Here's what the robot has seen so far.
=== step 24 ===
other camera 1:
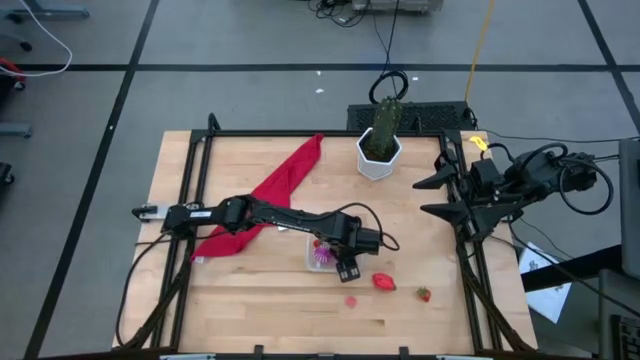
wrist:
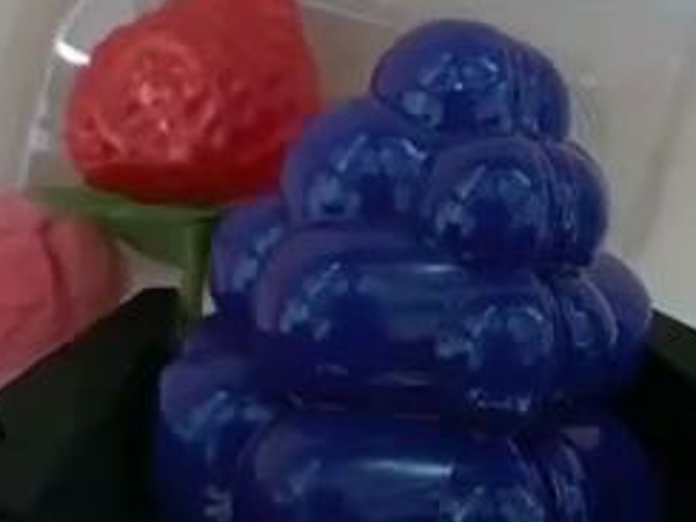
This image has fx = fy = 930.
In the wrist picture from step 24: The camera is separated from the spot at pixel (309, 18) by 123 millimetres.
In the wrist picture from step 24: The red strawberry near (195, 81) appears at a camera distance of 100 millimetres.
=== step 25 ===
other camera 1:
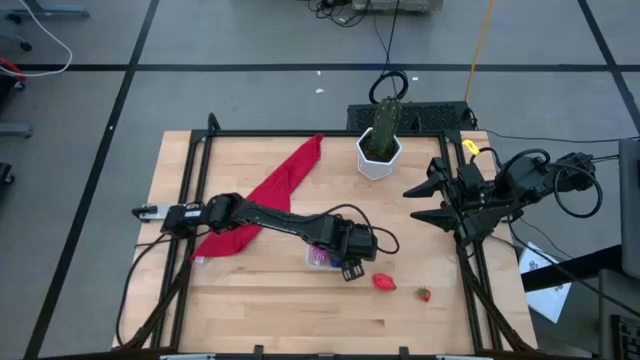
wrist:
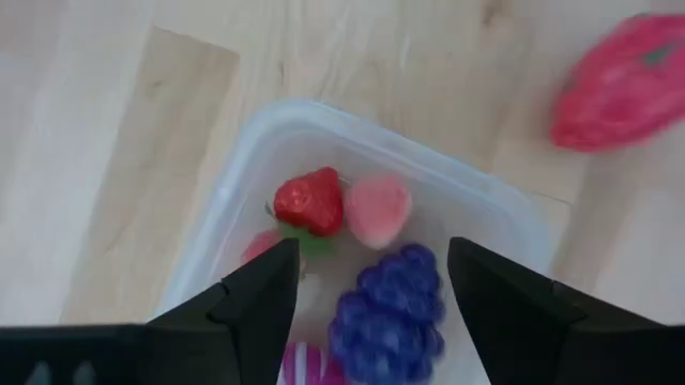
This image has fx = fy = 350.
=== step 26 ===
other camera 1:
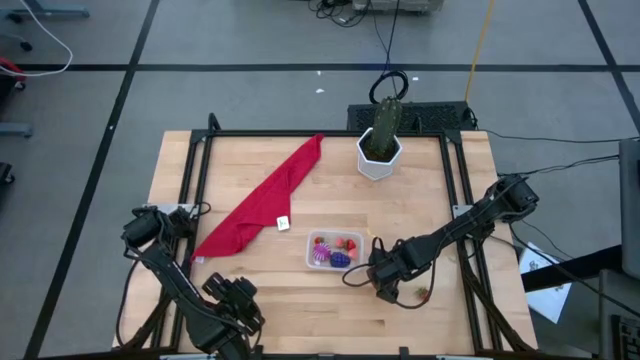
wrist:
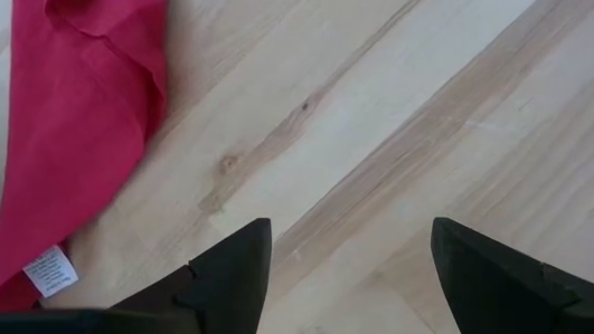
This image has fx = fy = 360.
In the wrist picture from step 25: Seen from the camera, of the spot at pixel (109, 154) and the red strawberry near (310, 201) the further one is the spot at pixel (109, 154).
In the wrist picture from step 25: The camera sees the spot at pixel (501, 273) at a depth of 79 millimetres.
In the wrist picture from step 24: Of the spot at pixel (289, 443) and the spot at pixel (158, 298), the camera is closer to the spot at pixel (289, 443).
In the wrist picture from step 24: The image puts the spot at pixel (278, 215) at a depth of 88 millimetres.
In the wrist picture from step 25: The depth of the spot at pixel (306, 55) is 177 millimetres.
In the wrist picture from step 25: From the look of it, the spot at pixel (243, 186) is 179 millimetres from the camera.
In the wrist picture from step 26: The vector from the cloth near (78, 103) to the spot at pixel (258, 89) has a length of 118 millimetres.
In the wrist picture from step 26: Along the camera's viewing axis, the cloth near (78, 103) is 238 millimetres out.
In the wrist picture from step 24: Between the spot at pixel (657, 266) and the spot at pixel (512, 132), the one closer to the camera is the spot at pixel (512, 132).
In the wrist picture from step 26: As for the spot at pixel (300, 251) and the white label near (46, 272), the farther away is the white label near (46, 272).
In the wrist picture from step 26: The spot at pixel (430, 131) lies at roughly 186 millimetres from the camera.
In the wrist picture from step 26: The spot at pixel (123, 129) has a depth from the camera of 221 millimetres.
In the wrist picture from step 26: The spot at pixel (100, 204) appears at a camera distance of 234 millimetres.
